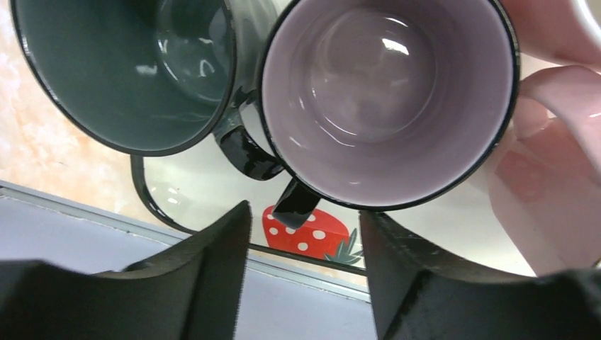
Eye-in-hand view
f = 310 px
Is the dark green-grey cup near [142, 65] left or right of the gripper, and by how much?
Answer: left 3.9 inches
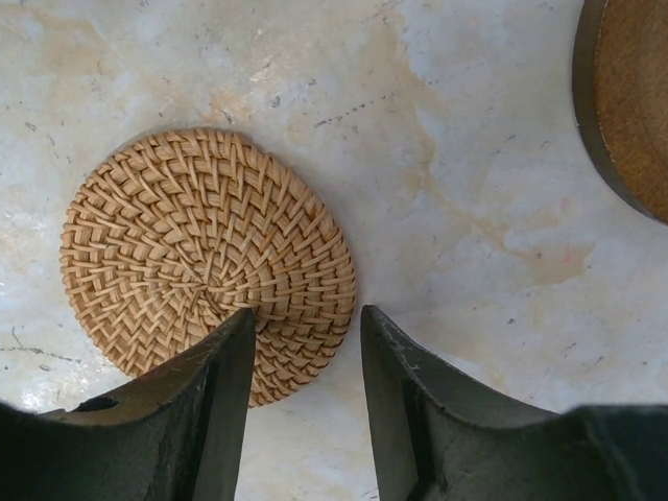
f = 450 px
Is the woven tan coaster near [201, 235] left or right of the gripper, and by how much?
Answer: left 1.3 inches
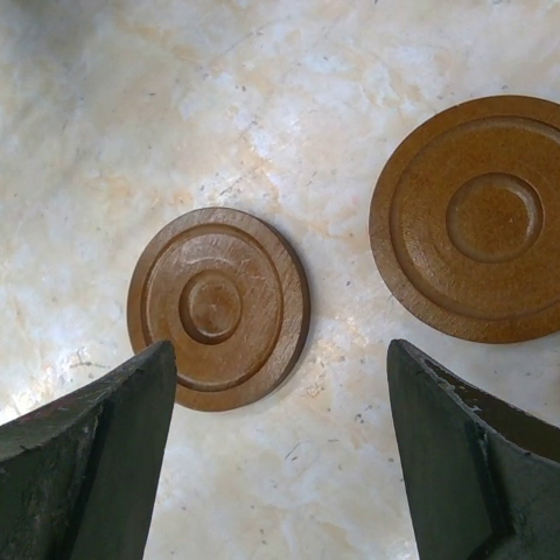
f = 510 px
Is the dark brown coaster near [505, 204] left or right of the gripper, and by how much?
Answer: right 3.9 inches
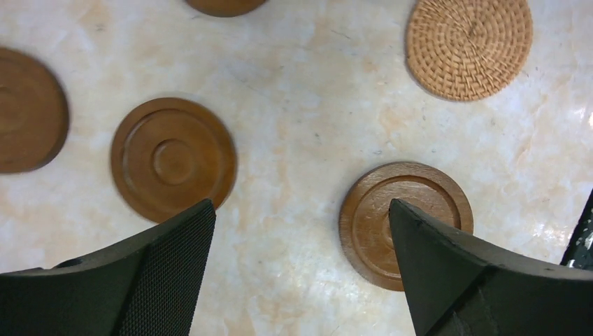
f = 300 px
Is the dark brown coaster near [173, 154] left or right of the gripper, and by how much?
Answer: left 4.3 inches
